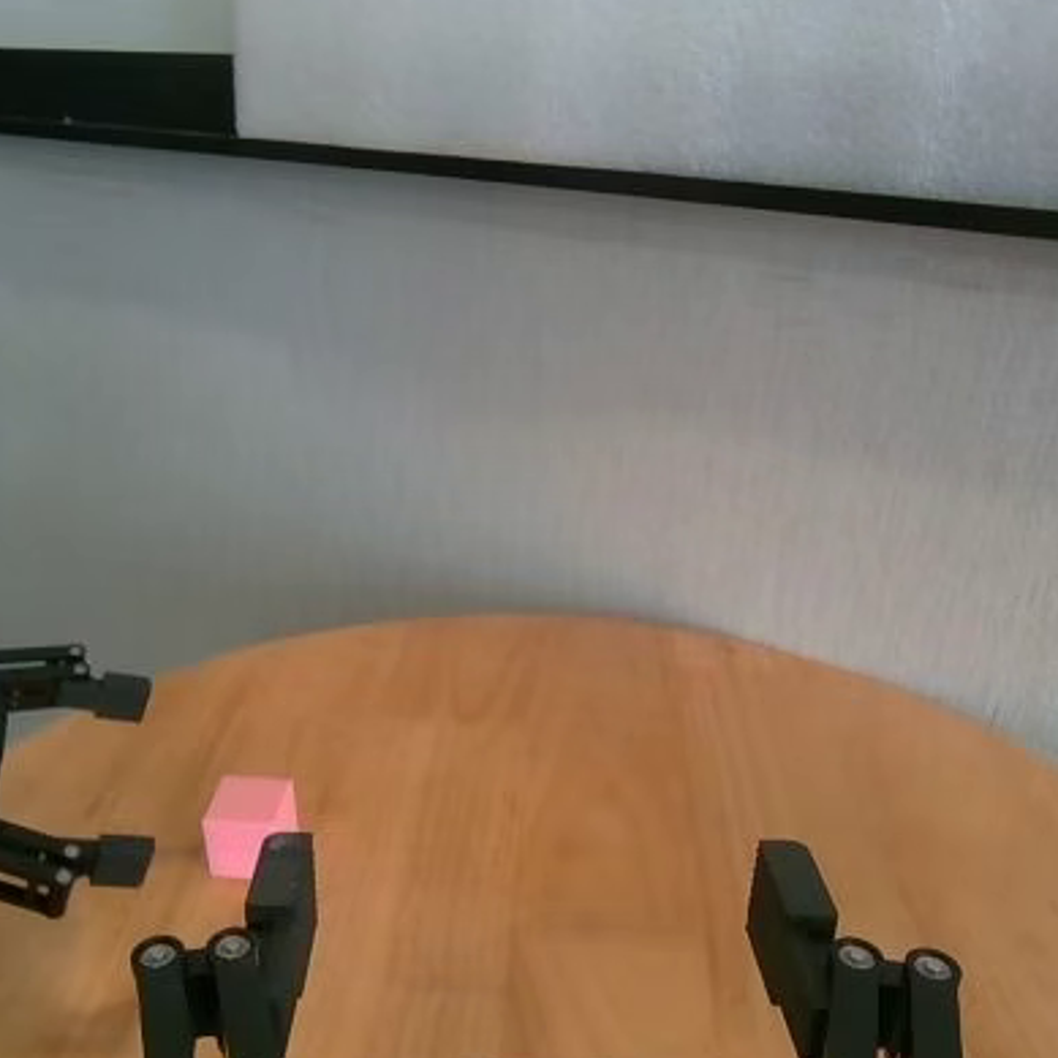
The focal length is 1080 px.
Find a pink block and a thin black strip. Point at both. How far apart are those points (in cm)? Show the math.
Pink block: at (251, 806), depth: about 43.9 cm
Thin black strip: at (129, 99), depth: about 69.0 cm
Difference across the image: about 42.4 cm
Depth difference = 69.0 - 43.9 = 25.1 cm
Straight-line distance = sqrt(difference across the image^2 + depth difference^2) = sqrt(42.4^2 + 25.1^2) = 49.3 cm
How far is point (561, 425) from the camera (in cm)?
62.9
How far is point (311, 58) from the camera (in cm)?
58.3
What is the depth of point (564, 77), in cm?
51.3
